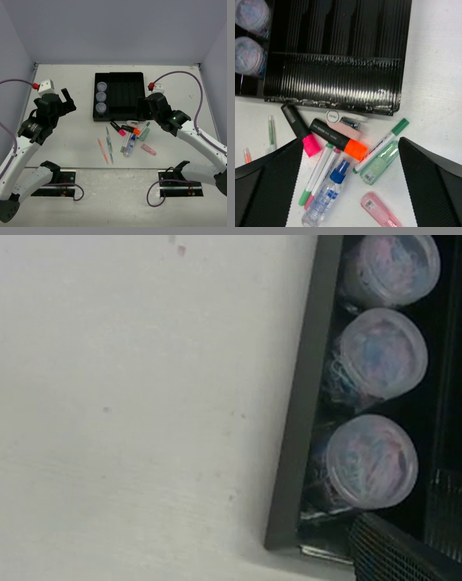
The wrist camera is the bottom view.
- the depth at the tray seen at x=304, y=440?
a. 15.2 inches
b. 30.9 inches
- a
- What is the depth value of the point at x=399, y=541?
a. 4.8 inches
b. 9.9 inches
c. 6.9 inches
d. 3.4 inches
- a
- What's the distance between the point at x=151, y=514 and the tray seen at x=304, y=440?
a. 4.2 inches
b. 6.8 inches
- a
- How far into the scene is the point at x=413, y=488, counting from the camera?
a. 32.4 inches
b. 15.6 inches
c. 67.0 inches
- b
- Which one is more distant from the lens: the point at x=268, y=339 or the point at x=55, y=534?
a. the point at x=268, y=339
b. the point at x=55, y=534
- a
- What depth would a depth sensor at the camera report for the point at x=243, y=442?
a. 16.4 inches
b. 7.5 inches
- a
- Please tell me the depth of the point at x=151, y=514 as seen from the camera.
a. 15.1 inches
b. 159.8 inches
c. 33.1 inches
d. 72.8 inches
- a
